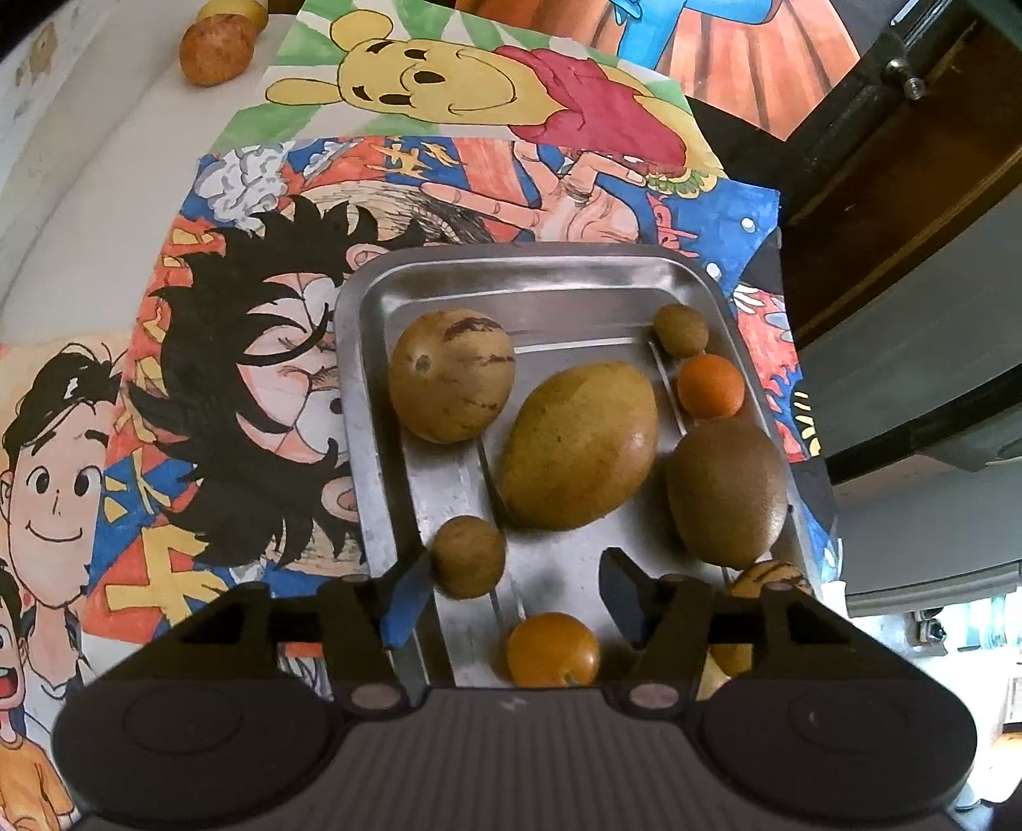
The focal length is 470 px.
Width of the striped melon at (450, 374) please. Approximately 0.046 meters
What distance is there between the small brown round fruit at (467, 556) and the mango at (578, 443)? Approximately 0.052 meters
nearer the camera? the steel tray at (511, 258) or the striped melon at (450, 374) The striped melon
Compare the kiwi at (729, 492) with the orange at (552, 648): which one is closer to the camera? The orange
